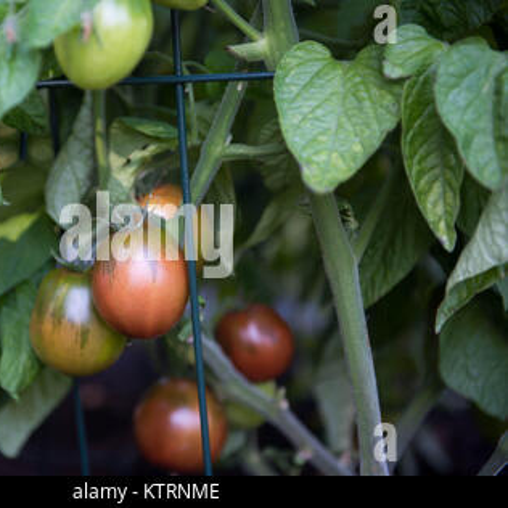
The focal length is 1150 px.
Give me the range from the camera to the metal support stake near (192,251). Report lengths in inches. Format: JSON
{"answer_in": 25}
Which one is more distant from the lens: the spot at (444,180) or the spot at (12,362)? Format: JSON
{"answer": "spot at (12,362)"}
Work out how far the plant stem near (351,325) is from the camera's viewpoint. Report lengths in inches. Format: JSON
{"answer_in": 25}
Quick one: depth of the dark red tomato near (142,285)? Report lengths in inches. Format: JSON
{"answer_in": 25}
